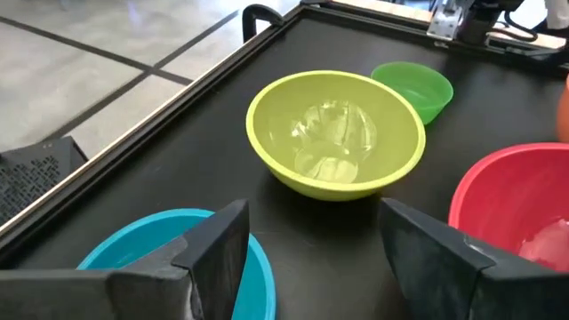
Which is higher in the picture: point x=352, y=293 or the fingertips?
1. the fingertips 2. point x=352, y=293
1. the fingertips
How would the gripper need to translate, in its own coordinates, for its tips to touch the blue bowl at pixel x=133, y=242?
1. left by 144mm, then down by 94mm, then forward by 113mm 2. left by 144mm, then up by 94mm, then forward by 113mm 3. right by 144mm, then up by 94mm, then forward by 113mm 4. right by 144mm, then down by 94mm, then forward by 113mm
1. left by 144mm, then down by 94mm, then forward by 113mm
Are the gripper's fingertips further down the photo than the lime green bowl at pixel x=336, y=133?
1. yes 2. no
1. yes
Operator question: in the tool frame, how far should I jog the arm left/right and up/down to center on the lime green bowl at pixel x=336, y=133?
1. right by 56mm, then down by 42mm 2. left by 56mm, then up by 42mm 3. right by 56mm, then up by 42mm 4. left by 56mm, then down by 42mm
1. right by 56mm, then down by 42mm
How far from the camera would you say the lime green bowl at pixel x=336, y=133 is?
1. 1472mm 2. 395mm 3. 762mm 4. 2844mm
2. 395mm
